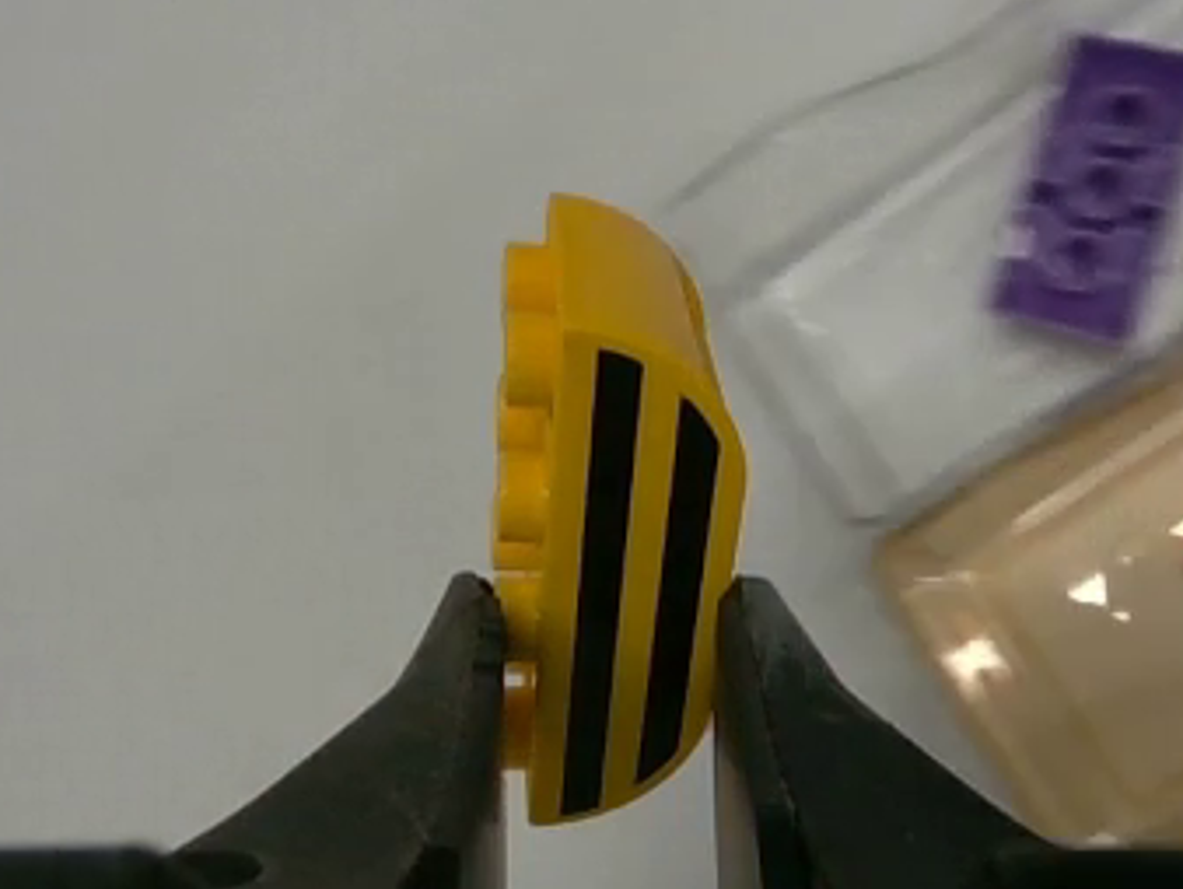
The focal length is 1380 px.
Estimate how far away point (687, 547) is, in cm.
12.9
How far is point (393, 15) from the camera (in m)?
0.385
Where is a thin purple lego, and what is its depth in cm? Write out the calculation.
Position in the image: (1121, 127)
Opposite edges: (1056, 327), (1146, 47)
Span in pixels = sqrt((1146 - 1056)^2 + (327 - 47)^2) = 294 px
Real span ≈ 6.2 cm
Depth = focal length * real span / span in pixels = 1380 * 6.2 / 294 = 29.1 cm
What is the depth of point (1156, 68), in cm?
28.5
